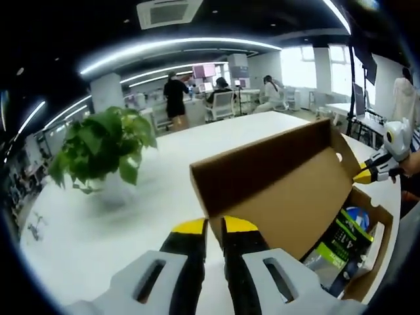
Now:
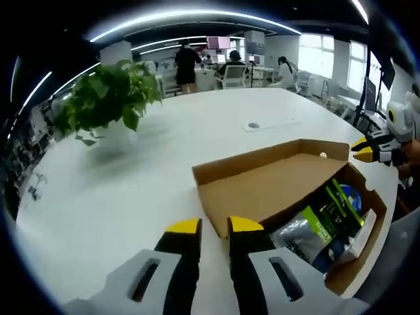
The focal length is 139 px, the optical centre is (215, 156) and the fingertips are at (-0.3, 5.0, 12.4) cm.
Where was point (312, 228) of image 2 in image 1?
[327, 260]
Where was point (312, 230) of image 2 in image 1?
[326, 261]
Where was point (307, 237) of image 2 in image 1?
[323, 268]
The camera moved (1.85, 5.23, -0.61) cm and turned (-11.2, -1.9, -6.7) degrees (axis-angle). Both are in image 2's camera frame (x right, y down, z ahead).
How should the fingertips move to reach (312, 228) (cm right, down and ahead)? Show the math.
In image 1: (327, 260)
Lens distortion: too large to triangulate
Estimated depth ≈ 14.5 cm
Right of the camera ≈ 14.3 cm
Down from the camera ≈ 10.6 cm
Offset = (right, down, depth) − fingertips = (14.3, 10.6, 14.5) − (-0.3, 5.0, 12.4) = (14.6, 5.6, 2.1) cm
If I closed now, would that point be between the fingertips? no
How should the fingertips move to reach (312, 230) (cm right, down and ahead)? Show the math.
In image 1: (326, 261)
Lens distortion: too large to triangulate
Estimated depth ≈ 14.5 cm
Right of the camera ≈ 14.2 cm
Down from the camera ≈ 10.8 cm
Offset = (right, down, depth) − fingertips = (14.2, 10.8, 14.5) − (-0.3, 5.0, 12.4) = (14.5, 5.8, 2.1) cm
If I closed now, would that point be between the fingertips? no
